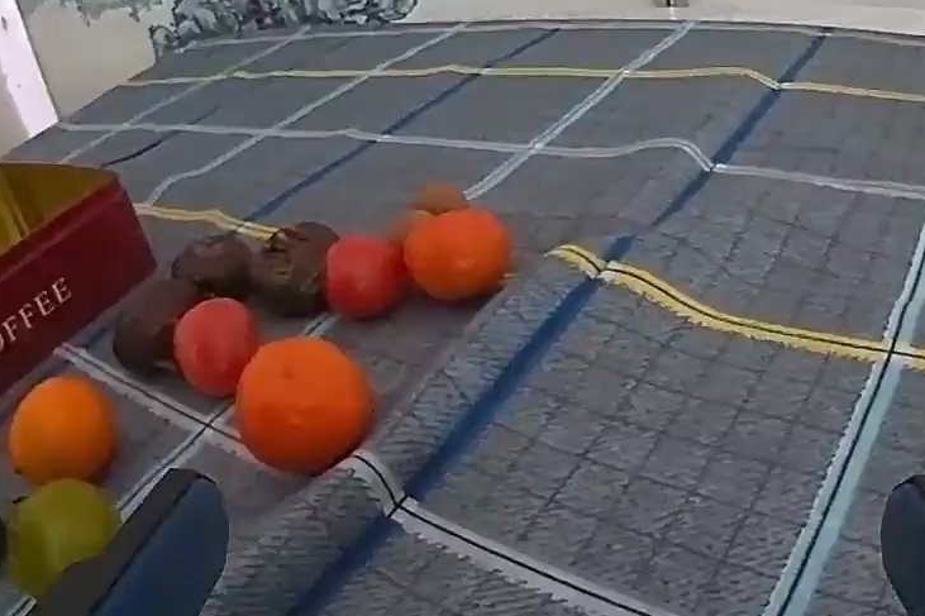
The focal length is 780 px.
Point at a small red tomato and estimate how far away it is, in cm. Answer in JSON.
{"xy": [361, 266], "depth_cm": 27.1}
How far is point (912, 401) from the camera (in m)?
0.201
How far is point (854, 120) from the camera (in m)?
0.368
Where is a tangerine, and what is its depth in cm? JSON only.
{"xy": [305, 397], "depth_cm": 20.3}
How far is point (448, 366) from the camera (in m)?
0.227
